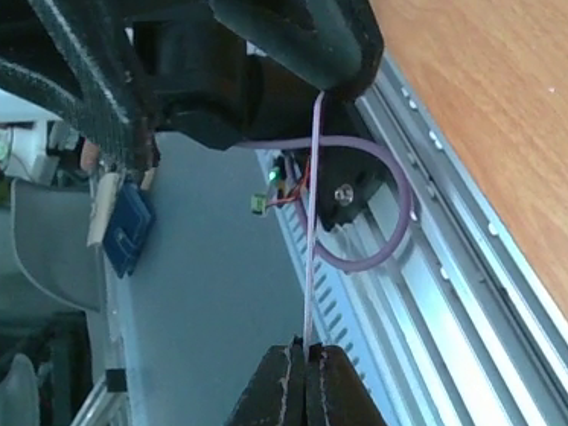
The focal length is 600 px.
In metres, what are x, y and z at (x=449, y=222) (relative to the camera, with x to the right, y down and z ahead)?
(0.099, 0.006, 0.354)

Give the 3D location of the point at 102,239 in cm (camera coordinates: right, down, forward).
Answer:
(-24.9, 3.5, 83.7)

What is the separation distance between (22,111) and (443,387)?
1.029ft

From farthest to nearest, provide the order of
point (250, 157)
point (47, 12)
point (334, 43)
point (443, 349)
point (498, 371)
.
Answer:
point (250, 157)
point (443, 349)
point (498, 371)
point (334, 43)
point (47, 12)

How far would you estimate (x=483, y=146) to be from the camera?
33.1 cm

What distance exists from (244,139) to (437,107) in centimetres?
13.8

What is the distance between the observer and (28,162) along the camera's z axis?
1.35m

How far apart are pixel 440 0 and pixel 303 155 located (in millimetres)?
148

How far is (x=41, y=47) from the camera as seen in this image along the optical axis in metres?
0.13

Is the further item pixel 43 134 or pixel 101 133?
pixel 43 134

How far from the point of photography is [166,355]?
26.72 inches

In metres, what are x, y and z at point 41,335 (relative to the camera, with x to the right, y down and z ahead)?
(-1.411, 0.710, 3.594)

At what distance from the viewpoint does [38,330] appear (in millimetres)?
3583

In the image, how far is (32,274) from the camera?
3.147 feet

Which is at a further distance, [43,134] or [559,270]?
[43,134]

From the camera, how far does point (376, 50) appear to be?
0.11m

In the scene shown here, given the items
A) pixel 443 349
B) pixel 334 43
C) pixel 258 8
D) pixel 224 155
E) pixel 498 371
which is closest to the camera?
pixel 334 43

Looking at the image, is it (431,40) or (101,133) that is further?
(431,40)

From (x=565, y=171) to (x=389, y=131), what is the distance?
0.449 ft

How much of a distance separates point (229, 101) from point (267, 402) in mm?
325

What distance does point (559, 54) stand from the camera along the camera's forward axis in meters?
0.29

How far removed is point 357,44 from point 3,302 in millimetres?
3593

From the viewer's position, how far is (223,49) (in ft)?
1.25
